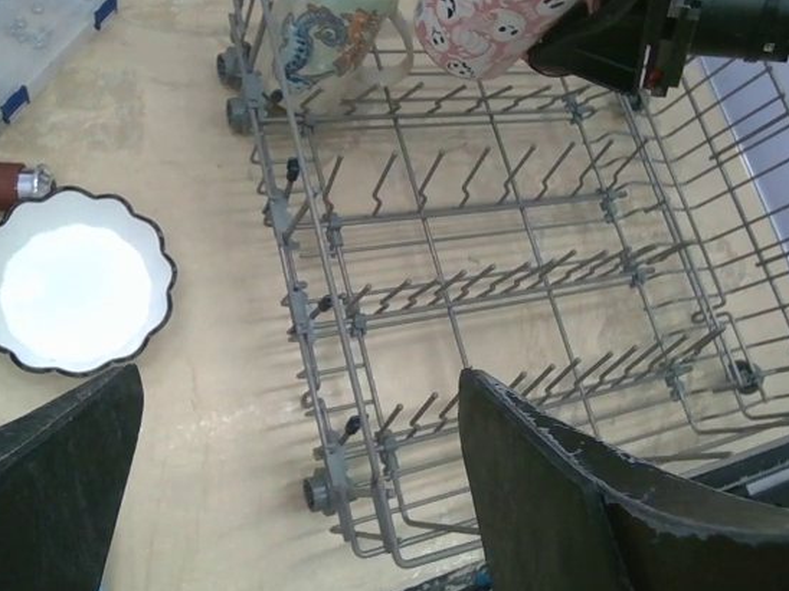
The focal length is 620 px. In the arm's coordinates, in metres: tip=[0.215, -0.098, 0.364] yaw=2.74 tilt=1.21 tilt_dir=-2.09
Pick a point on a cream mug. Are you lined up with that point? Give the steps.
Cream mug: at (336, 3)
Spot straight below the gripper: (177, 464)
Gap right in the image ≈ 0.068 m
Gap up in the image ≈ 0.302 m
Image right, in the arm's axes = (cos(yaw), sin(yaw)) = (cos(2.74), sin(2.74)) = (-0.920, 0.391)
Image up, in the arm's axes = (-sin(yaw), cos(yaw)) = (-0.391, -0.920)
Move = gap right * image right + gap up * image up = 0.068 * (-0.920, 0.391) + 0.302 * (-0.391, -0.920) = (-0.181, -0.251) m
Target = tip + move = (0.215, -0.098) + (-0.181, -0.251) = (0.034, -0.349) m
Distance to move = sqrt((-0.181)^2 + (-0.251)^2) = 0.309 m
Lined up (within 0.02 m)? 0.309 >= 0.02, so no
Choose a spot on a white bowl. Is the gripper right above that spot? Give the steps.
White bowl: at (72, 273)
Spot straight below the gripper: (177, 464)
Gap right in the image ≈ -0.091 m
Gap up in the image ≈ 0.136 m
Image right, in the arm's axes = (cos(yaw), sin(yaw)) = (cos(2.74), sin(2.74)) = (-0.920, 0.391)
Image up, in the arm's axes = (-sin(yaw), cos(yaw)) = (-0.391, -0.920)
Move = gap right * image right + gap up * image up = -0.091 * (-0.920, 0.391) + 0.136 * (-0.391, -0.920) = (0.031, -0.161) m
Target = tip + move = (0.215, -0.098) + (0.031, -0.161) = (0.246, -0.259) m
Distance to move = sqrt(0.031^2 + (-0.161)^2) = 0.164 m
Lined up (within 0.02 m)? 0.164 >= 0.02, so no
